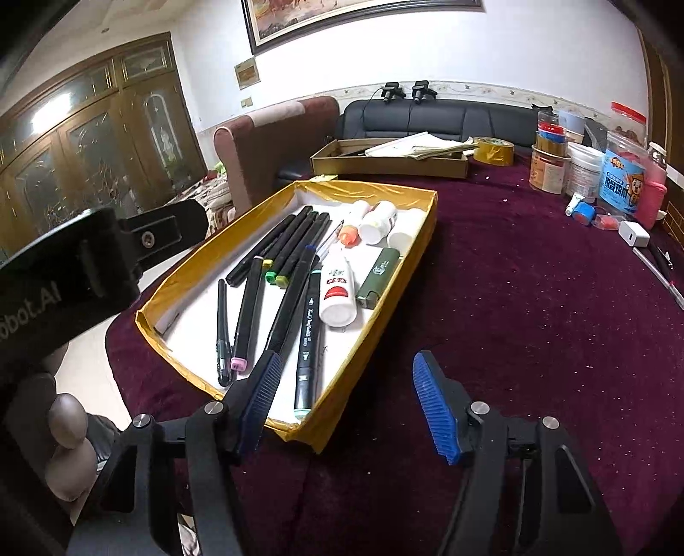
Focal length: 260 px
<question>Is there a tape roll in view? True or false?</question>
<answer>True</answer>
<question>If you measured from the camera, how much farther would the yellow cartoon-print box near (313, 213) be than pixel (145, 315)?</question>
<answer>Not visible</answer>
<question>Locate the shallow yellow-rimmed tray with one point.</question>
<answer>(411, 265)</answer>
